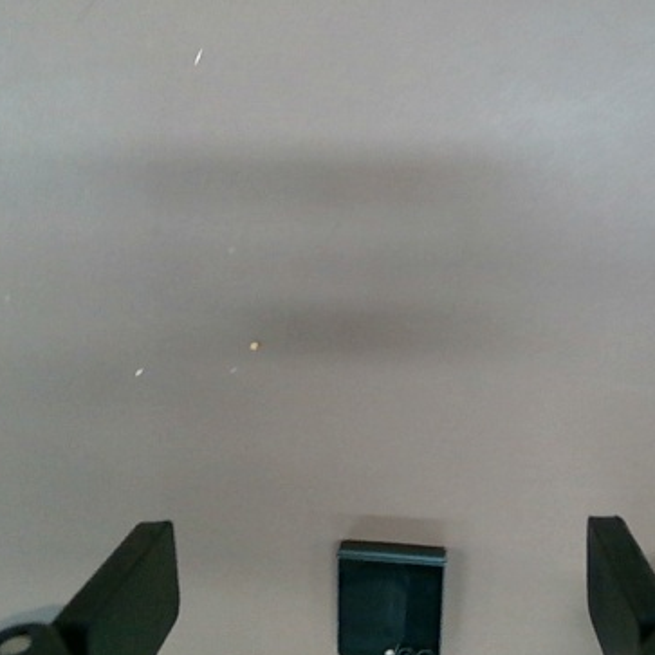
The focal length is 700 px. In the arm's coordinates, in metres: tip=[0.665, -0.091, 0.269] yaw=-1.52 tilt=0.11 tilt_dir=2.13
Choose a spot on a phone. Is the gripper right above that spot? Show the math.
Phone: pixel (390, 601)
Spot straight below the gripper: (448, 299)
Gap right in the image ~ -0.039 m
Gap up in the image ~ -0.201 m
Image right, in the arm's axes = (cos(yaw), sin(yaw)) = (cos(-1.52), sin(-1.52)) = (0.051, -0.999)
Image up, in the arm's axes = (-sin(yaw), cos(yaw)) = (0.999, 0.051)
Move = gap right * image right + gap up * image up = -0.039 * (0.051, -0.999) + (-0.201) * (0.999, 0.051) = (-0.203, 0.029) m
Target = tip + move = (0.665, -0.091) + (-0.203, 0.029) = (0.462, -0.062) m
Length of the move = sqrt((-0.203)**2 + 0.029**2) = 0.205 m
Lined up (within 0.02 m)? 0.205 >= 0.02, so no
